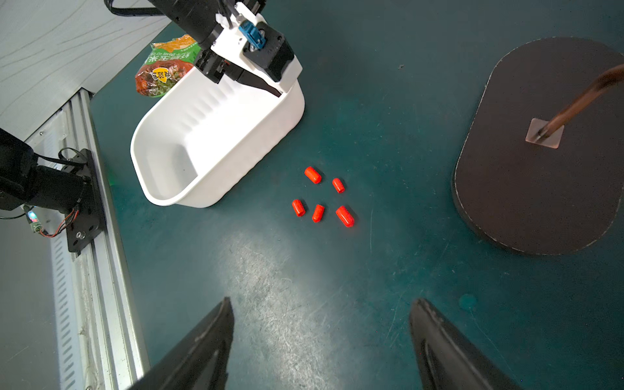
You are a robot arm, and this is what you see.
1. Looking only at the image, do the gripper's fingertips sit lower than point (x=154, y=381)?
no
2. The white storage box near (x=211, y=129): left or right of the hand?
left
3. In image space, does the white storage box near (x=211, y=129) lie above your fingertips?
yes
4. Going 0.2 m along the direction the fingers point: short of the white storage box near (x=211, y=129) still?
yes
